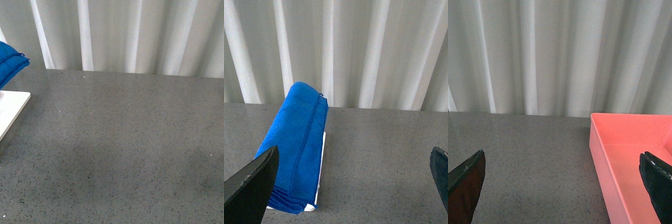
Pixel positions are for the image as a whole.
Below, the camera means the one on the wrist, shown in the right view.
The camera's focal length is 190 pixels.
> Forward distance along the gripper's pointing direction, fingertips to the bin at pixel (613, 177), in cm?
14 cm
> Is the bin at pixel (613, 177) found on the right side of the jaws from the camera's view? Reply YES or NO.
YES
